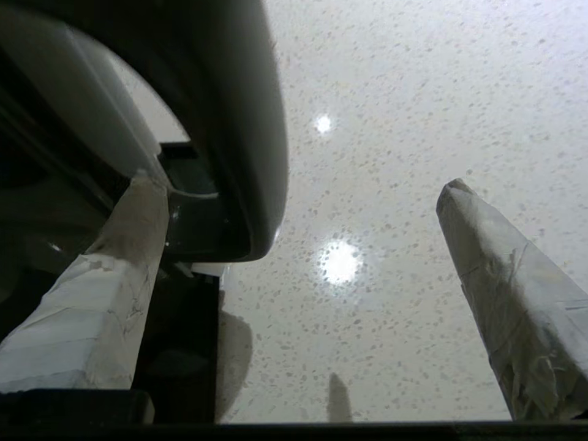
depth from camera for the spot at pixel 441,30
About 34.2 centimetres.
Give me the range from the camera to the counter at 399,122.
About 30.4 centimetres.
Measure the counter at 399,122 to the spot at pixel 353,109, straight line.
About 3.6 centimetres.
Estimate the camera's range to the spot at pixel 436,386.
About 23.1 centimetres.
